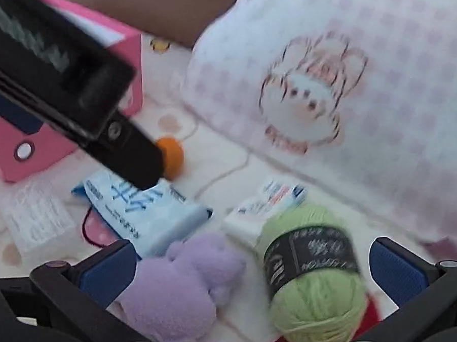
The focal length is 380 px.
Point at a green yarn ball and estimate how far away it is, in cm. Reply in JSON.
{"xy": [311, 278], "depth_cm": 24.1}
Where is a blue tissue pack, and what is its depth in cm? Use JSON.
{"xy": [149, 212], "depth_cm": 33.5}
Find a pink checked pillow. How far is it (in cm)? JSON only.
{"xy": [433, 70], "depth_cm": 34.7}
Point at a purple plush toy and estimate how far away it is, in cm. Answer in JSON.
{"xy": [180, 288], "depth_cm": 26.2}
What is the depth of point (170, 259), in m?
0.299
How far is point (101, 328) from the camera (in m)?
0.063
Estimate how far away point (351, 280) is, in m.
0.245
